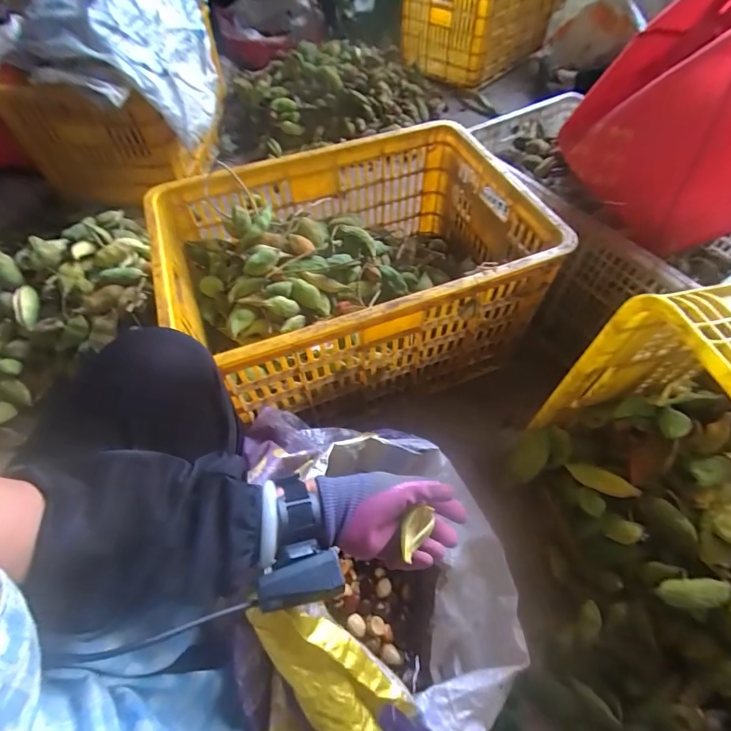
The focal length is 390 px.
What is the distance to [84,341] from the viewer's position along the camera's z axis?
737 mm

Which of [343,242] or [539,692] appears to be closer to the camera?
[539,692]

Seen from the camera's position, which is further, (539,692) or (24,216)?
(24,216)

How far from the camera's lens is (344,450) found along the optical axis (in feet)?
1.633

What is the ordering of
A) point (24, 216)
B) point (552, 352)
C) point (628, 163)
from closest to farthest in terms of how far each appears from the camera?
point (628, 163) → point (552, 352) → point (24, 216)

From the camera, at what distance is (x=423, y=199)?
2.961ft

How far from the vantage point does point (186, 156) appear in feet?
3.677

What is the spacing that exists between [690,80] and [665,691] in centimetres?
79.0

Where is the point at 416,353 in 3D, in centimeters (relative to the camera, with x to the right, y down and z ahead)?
(8.6, -2.0, 66.6)

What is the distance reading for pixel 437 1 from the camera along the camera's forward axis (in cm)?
138.8

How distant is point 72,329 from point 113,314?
3.22 inches

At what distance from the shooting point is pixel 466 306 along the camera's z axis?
0.568 metres

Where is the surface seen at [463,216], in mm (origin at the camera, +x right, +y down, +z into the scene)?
(211, -321, 844)

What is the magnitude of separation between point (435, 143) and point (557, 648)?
0.896 metres

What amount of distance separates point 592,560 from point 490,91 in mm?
1712

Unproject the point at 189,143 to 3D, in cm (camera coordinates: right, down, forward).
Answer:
(-43.3, -54.4, 96.2)

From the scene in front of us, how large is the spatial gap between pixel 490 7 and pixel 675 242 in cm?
125.2

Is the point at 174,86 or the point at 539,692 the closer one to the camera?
the point at 539,692

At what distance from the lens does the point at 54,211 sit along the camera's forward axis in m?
1.112

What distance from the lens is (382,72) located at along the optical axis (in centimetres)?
127.7

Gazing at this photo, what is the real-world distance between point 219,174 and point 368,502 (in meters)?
0.628

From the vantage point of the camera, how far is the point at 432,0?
1.410 metres

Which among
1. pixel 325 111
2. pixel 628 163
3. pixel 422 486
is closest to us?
pixel 422 486
